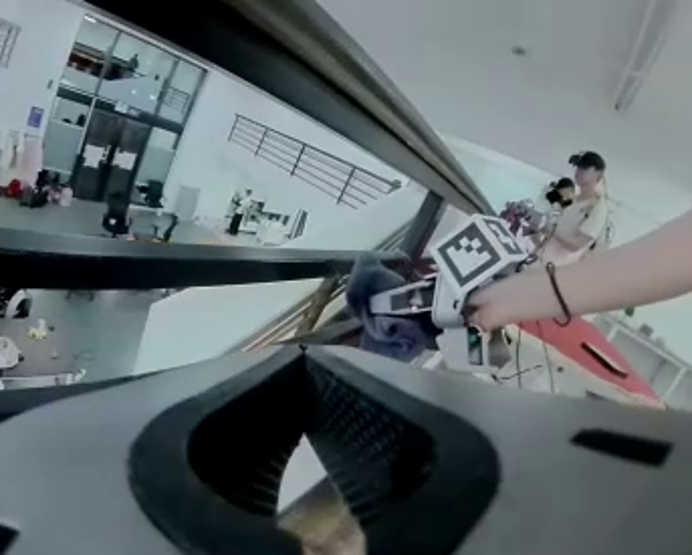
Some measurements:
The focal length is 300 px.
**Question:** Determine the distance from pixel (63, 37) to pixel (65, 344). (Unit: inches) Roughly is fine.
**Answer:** Roughly 260 inches.

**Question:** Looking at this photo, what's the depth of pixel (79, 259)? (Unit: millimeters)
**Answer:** Roughly 176 millimeters.

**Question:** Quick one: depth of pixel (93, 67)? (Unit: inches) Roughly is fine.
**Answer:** Roughly 178 inches.

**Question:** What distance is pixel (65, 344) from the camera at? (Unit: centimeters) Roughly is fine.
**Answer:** Roughly 276 centimeters.

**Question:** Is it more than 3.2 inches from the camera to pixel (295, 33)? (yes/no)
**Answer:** Yes.

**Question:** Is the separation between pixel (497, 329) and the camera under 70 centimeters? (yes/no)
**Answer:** Yes.

